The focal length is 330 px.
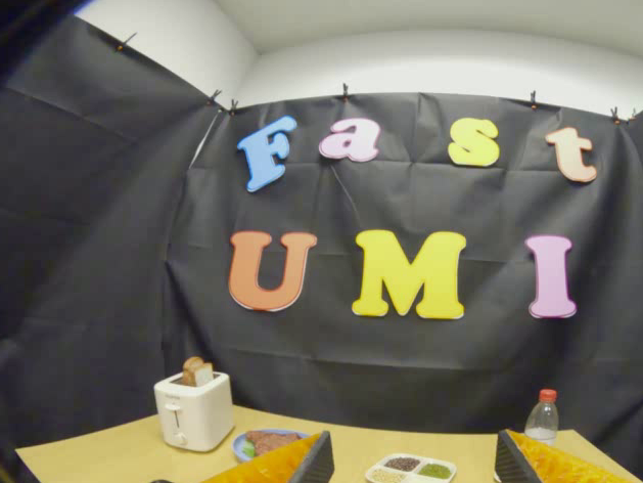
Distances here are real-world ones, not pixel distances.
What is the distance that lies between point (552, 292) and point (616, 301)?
23.0cm

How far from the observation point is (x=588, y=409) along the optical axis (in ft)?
2.04

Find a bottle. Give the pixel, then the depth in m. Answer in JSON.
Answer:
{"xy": [542, 419], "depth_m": 0.382}

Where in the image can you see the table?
[100, 473]

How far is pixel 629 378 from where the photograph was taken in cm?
58.1

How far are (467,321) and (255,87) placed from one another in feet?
4.99

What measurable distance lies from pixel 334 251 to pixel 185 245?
540mm

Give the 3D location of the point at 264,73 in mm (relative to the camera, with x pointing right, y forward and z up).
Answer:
(-380, 1487, 1001)

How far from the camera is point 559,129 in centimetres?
97.3

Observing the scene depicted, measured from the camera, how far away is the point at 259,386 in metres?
0.97

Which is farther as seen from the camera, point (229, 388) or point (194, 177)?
point (194, 177)

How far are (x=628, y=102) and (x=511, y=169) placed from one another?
866 mm

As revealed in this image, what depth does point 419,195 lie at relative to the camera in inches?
40.94

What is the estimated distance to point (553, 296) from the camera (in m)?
0.82

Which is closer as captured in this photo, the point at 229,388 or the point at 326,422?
the point at 229,388

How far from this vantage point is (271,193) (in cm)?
114.7

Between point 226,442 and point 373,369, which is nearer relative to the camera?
point 226,442

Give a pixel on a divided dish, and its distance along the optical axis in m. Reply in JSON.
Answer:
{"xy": [411, 473], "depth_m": 0.468}

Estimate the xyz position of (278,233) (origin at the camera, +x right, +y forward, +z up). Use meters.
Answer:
(-0.145, 1.099, 0.032)

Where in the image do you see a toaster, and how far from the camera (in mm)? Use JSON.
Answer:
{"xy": [193, 409], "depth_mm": 544}

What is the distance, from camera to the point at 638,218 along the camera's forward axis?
0.73 m
